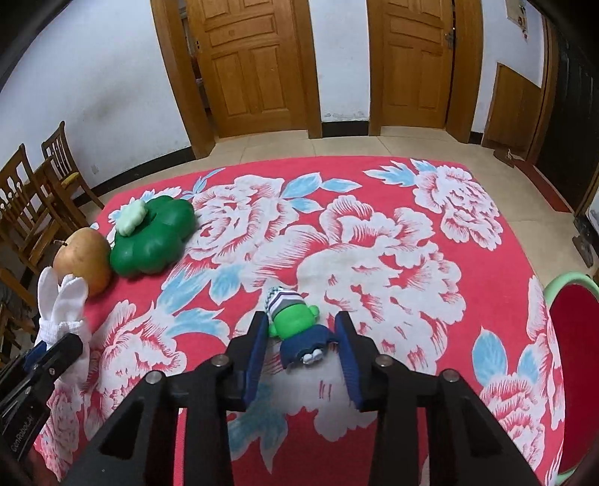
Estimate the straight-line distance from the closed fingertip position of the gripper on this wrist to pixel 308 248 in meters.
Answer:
0.06

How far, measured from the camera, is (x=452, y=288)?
5.23 inches

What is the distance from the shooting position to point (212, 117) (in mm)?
1616

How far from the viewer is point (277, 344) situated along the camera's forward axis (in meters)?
0.13

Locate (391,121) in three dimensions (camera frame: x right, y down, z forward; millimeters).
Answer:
(771, -1184, 1590)

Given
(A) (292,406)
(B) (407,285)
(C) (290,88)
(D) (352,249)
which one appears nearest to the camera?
(A) (292,406)

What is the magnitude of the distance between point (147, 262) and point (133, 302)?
37 millimetres

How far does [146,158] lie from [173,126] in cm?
40.1

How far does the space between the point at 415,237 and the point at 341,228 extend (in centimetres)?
5.9

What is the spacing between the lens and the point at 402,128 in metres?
1.60

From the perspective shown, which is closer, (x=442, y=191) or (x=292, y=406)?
(x=292, y=406)

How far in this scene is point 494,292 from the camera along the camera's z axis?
0.407ft

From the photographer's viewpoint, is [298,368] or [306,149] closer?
[298,368]

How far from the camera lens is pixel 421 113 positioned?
1514 millimetres

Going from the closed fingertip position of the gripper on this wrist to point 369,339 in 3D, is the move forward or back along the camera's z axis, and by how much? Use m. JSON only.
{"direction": "back", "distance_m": 0.035}

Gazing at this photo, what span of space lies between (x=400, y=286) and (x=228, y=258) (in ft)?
0.41

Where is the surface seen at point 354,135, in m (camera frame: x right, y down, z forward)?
(0.405, -0.935, 1.505)

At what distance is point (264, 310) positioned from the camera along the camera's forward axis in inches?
5.50

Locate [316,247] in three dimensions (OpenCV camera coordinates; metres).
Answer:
(0.012, -0.009, 0.167)

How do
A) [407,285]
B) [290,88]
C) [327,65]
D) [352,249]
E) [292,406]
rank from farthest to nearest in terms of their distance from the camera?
[290,88], [327,65], [352,249], [407,285], [292,406]

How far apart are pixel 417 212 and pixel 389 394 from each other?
0.540 ft

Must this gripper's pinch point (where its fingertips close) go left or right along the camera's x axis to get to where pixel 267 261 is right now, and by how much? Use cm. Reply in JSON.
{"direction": "left", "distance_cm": 2.5}

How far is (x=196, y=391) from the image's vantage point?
58mm

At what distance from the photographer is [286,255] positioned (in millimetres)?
165

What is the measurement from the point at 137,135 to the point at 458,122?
2707 mm

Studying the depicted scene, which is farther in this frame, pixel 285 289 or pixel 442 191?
pixel 442 191

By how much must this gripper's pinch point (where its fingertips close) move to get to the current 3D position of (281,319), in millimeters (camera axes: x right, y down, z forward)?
(-11, -6, -13)
